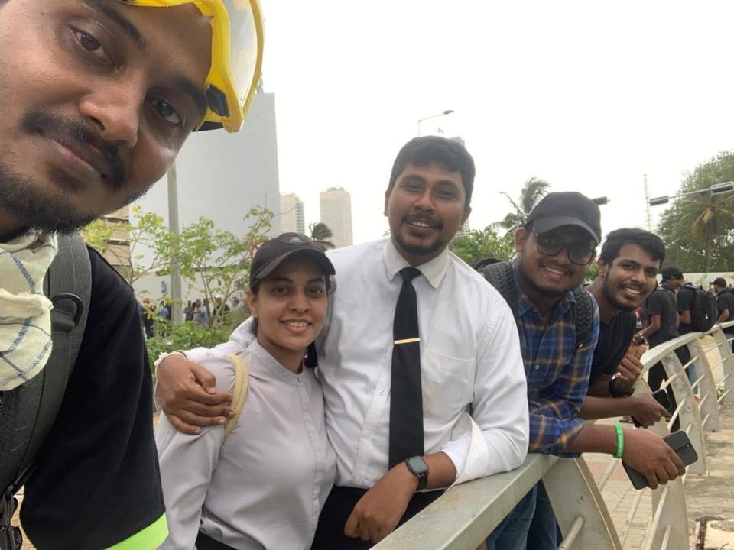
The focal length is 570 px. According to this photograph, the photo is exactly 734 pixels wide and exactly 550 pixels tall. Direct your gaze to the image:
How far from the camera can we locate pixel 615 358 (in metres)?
2.95

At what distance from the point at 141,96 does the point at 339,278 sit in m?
1.13

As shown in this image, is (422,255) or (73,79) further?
(422,255)

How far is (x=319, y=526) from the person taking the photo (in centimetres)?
186

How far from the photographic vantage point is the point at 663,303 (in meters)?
6.96

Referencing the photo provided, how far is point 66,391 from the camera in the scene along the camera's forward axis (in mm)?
1233

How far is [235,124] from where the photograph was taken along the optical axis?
1.36 meters

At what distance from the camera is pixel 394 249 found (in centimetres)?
209

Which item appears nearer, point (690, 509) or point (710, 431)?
point (690, 509)

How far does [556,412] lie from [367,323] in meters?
0.85

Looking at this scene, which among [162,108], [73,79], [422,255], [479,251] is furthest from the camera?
[479,251]

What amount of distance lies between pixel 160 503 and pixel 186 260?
7.41 meters

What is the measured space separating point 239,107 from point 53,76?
41 cm

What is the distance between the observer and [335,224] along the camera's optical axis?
5928 centimetres

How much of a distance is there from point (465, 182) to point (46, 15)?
1.47 meters

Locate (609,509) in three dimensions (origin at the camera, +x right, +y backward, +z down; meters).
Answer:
(1.82, -4.27, 1.76)

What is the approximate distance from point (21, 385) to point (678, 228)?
41.1m

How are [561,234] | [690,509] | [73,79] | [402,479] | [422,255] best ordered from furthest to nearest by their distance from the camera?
[690,509]
[561,234]
[422,255]
[402,479]
[73,79]

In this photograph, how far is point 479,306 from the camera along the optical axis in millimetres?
2004

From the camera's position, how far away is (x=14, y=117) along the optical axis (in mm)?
921

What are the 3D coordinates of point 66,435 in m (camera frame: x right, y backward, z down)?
(-0.65, -1.23, 0.35)

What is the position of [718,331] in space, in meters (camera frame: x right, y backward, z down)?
(4.44, -7.18, 0.72)
